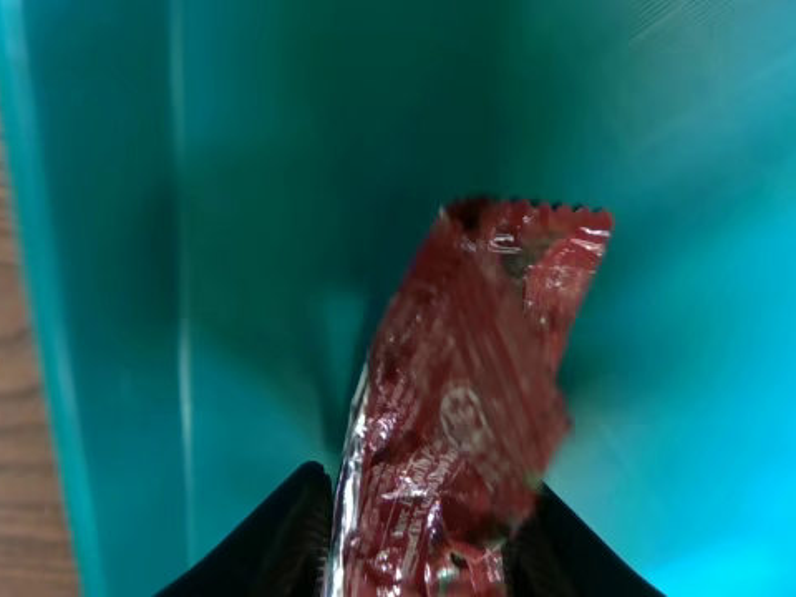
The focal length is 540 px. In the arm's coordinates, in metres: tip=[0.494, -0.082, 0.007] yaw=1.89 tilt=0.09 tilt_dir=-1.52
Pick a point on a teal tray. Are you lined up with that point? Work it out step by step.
Teal tray: pixel (244, 138)
Where the gripper would land: (412, 490)
Offset right in the image ≈ -0.027 m
Offset up in the image ≈ 0.058 m
Image right, in the arm's axes = (cos(yaw), sin(yaw)) = (cos(1.89), sin(1.89)) = (-0.314, 0.949)
Image up, in the arm's axes = (-sin(yaw), cos(yaw)) = (-0.949, -0.314)
Move = offset right × image right + offset up × image up = -0.027 × (-0.314, 0.949) + 0.058 × (-0.949, -0.314) = (-0.047, -0.044) m
New position = tip + move = (0.494, -0.082) + (-0.047, -0.044) = (0.447, -0.126) m
Length of the move = √((-0.047)² + (-0.044)²) = 0.064 m
Lined up (within 0.02 m)? 0.064 ≥ 0.02, so no
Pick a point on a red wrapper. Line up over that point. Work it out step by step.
Red wrapper: pixel (458, 417)
Where the gripper would land: (412, 490)
Offset right in the image ≈ 0.007 m
Offset up in the image ≈ 0.021 m
Image right, in the arm's axes = (cos(yaw), sin(yaw)) = (cos(1.89), sin(1.89)) = (-0.314, 0.949)
Image up, in the arm's axes = (-sin(yaw), cos(yaw)) = (-0.949, -0.314)
Move = offset right × image right + offset up × image up = 0.007 × (-0.314, 0.949) + 0.021 × (-0.949, -0.314) = (-0.022, 0.000) m
New position = tip + move = (0.494, -0.082) + (-0.022, 0.000) = (0.472, -0.082) m
Length of the move = √((-0.022)² + 0.000²) = 0.022 m
Lined up before the move (within 0.02 m)? 0.022 ≥ 0.02, so no
